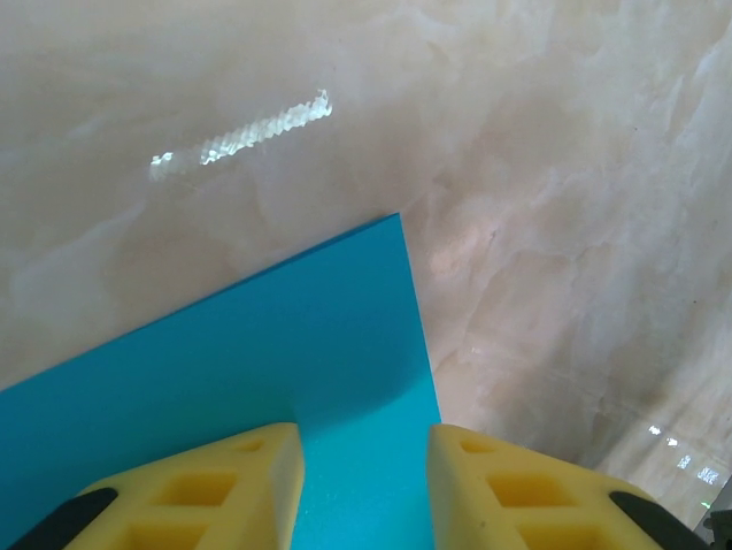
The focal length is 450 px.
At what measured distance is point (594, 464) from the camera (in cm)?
17.9

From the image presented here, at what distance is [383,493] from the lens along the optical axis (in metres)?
0.11

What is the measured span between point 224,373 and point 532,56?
0.323ft

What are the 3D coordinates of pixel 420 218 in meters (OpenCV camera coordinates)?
(0.012, -0.012, 0.099)

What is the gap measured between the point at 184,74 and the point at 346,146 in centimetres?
3.0

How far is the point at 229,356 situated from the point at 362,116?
5.0 cm

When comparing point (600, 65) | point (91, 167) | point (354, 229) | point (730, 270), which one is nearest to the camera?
point (91, 167)

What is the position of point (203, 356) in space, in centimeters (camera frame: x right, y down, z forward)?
(-2.8, 1.4, 7.6)

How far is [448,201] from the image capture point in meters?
0.10

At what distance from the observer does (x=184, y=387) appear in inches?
2.97

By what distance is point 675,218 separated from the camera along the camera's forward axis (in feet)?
0.56

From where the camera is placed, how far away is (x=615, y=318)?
161 millimetres

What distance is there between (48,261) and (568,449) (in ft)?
0.55

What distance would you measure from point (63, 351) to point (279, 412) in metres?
0.04

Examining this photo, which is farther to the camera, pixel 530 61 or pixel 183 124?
pixel 530 61

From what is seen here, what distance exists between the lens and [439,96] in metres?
0.09

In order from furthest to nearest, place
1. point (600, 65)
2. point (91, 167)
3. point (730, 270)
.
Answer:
point (730, 270)
point (600, 65)
point (91, 167)

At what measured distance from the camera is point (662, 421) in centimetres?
21.1

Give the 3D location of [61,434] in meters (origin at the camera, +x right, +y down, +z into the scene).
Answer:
(-0.046, 0.024, 0.066)

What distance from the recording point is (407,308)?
10.1cm

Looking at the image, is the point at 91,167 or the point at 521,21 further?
the point at 521,21

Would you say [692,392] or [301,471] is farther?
[692,392]

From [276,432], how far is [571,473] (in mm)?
50
